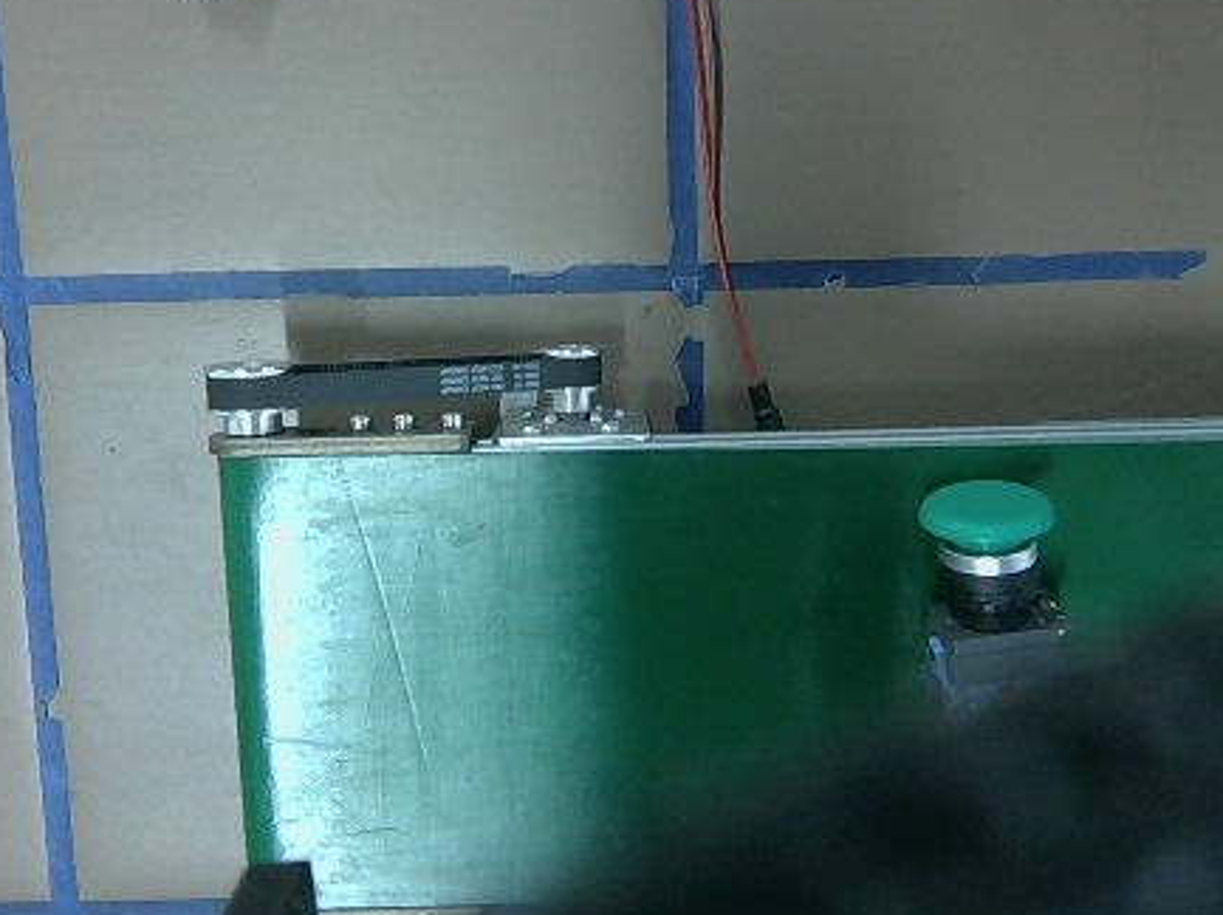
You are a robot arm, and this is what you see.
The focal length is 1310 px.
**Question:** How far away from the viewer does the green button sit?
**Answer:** around 396 millimeters

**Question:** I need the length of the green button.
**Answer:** around 40 millimeters

